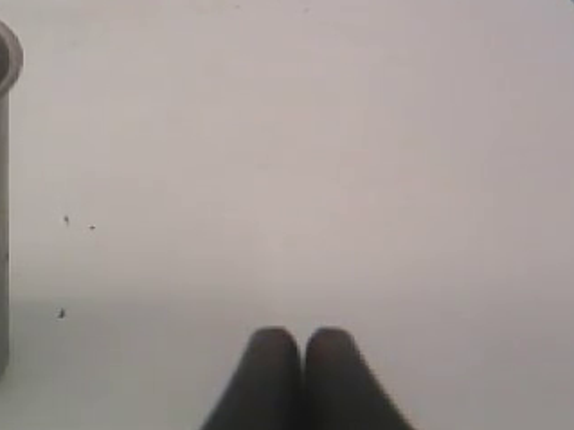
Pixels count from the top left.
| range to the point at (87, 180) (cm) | 41.6 |
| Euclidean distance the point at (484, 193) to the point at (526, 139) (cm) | 6.3 |
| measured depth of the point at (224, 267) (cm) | 37.9 |
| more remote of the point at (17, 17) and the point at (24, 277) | point at (17, 17) |
